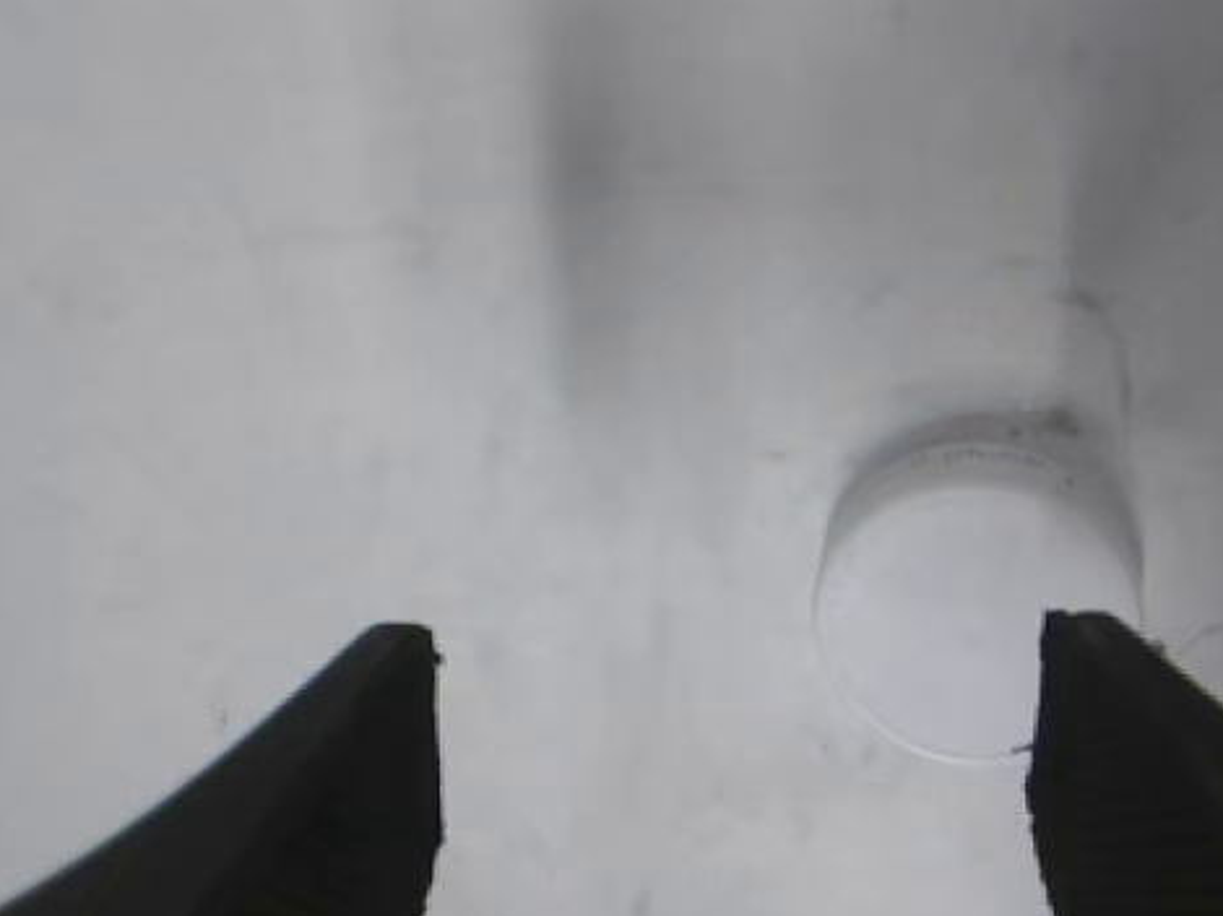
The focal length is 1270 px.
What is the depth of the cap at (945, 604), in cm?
15.8
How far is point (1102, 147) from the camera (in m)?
0.138
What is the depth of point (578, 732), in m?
0.179
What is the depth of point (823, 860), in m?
0.178
